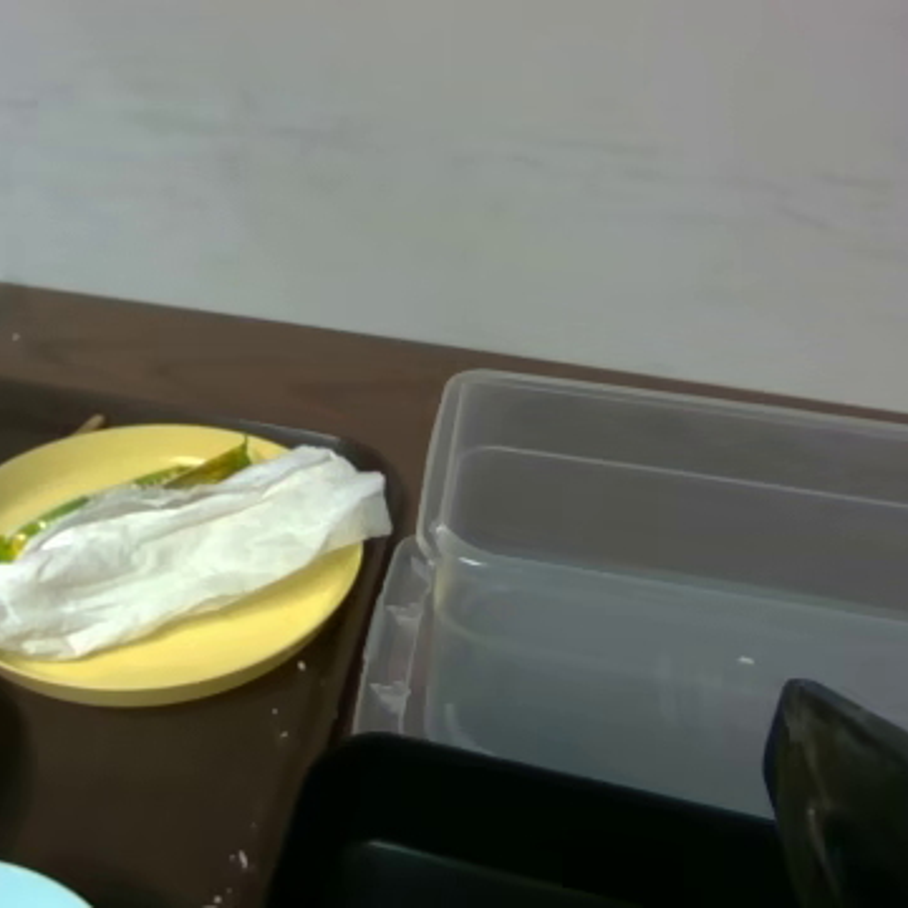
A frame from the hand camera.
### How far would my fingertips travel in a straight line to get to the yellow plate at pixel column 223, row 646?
roughly 0.241 m

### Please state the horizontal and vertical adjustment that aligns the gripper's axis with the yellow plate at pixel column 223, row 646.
left by 0.053 m, down by 0.135 m

